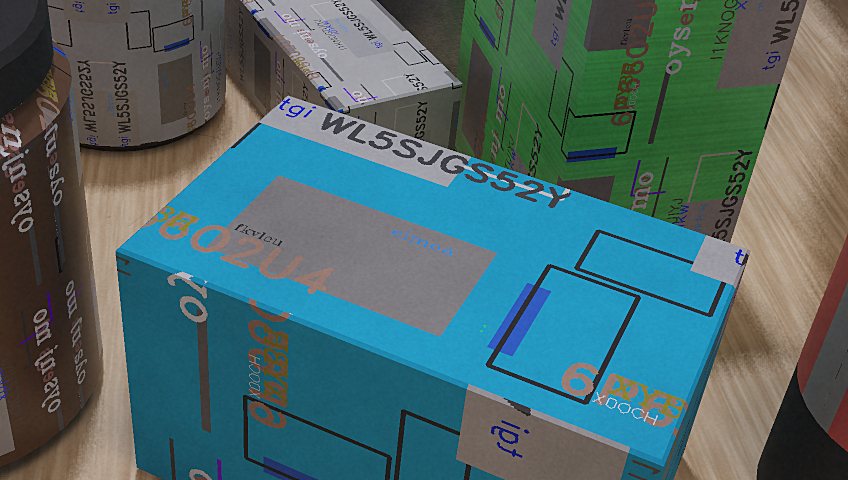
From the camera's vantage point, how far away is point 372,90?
39.3 centimetres

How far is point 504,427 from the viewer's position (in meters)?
0.24

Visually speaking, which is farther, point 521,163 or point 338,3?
point 338,3

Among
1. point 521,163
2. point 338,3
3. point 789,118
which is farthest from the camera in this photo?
point 789,118

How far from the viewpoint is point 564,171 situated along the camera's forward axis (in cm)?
34.0

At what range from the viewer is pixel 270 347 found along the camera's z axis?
26.1cm

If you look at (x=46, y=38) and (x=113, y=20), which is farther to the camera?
(x=113, y=20)

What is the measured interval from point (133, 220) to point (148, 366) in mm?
116

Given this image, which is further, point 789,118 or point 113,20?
point 789,118

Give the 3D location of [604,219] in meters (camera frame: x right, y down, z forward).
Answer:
(0.043, -0.005, 0.288)

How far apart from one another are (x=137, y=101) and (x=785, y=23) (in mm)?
210

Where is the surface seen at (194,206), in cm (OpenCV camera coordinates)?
(-5.3, -0.8, 27.9)

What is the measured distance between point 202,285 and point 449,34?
8.82 inches

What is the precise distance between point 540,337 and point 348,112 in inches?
6.00

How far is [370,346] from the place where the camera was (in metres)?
0.25

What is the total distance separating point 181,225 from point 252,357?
0.04 meters

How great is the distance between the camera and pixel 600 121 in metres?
0.33

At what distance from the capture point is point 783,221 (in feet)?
1.38

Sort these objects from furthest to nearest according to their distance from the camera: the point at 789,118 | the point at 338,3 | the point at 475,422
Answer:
the point at 789,118 → the point at 338,3 → the point at 475,422

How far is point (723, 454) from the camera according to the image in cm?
33.3

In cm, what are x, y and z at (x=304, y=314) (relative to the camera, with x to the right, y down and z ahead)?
(-2.5, 1.6, 25.3)

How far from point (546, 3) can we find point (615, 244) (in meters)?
0.09

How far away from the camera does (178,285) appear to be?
0.861 feet
